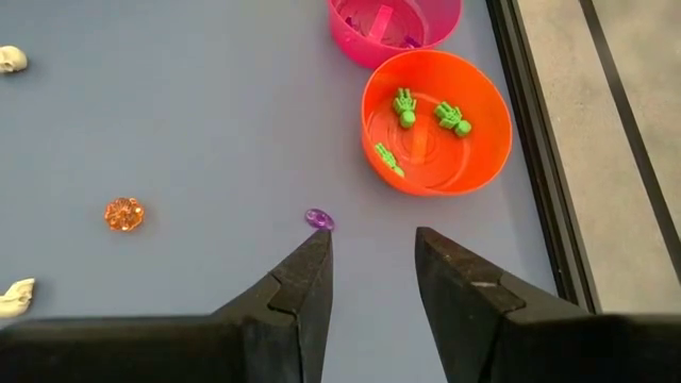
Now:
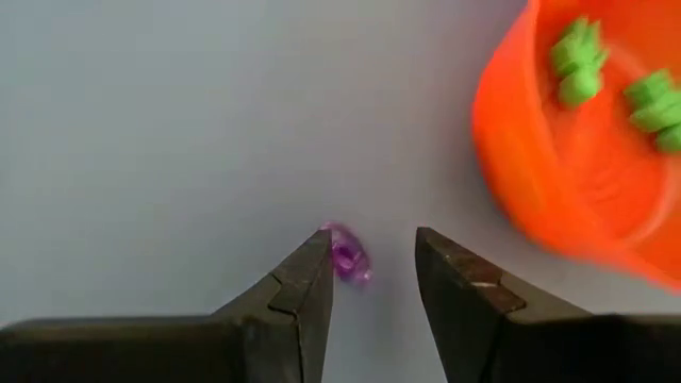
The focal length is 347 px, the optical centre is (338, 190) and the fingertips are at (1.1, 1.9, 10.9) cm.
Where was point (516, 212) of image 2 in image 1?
[390, 182]
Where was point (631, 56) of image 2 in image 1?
[430, 97]
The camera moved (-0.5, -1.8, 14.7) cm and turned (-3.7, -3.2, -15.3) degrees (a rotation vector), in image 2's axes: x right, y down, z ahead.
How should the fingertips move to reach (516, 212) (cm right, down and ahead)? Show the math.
Match in image 1: (390, 182)
Lens distortion: small
Without the rotation = (390, 182) rotated by (3.7, 3.2, 15.3) degrees = (413, 176)
Disparity in x = 413 - 516 = -103 px
Pixels from centre = 413 - 338 = 75 px
Depth = (focal length * move right - pixels from centre * move ahead) / disparity = (347 * (-0.5) - 75 * 14.7) / (-103) = (-173.5 - 1102.5) / (-103) = -1276 / (-103) = 12.4 cm
Right of the camera = (x - centre x) * depth / focal length = (516 - 338) * 12.4 / 347 = 6.4 cm
Down from the camera = (y - centre y) * depth / focal length = (212 - 190) * 12.4 / 347 = 0.8 cm
From the fingertips = (right, down, depth) - fingertips = (6.4, 0.8, 12.4) - (1.1, 1.9, 10.9) = (5.3, -1.1, 1.5) cm
Between the fingers? no
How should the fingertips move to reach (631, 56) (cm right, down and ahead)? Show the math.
Match in image 1: (430, 97)
Lens distortion: small
Without the rotation = (430, 97) rotated by (3.7, 3.2, 15.3) degrees = (478, 102)
Disparity in x = 478 - 631 = -153 px
Pixels from centre = 478 - 338 = 140 px
Depth = (focal length * move right - pixels from centre * move ahead) / disparity = (347 * (-0.5) - 140 * 14.7) / (-153) = (-173.5 - 2058) / (-153) = -2231.5 / (-153) = 14.6 cm
Right of the camera ≈ 12.5 cm
Down from the camera ≈ -5.7 cm
From the fingertips = (right, down, depth) - fingertips = (12.5, -5.7, 14.6) - (1.1, 1.9, 10.9) = (11.4, -7.6, 3.7) cm
Between the fingers? no
